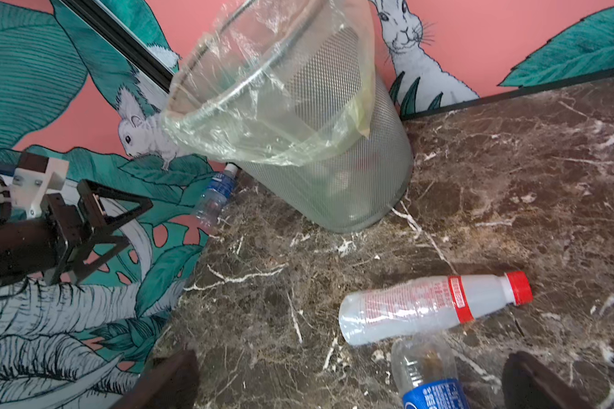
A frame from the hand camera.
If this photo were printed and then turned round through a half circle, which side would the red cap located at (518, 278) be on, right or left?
Left.
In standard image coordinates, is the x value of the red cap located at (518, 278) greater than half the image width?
Yes.
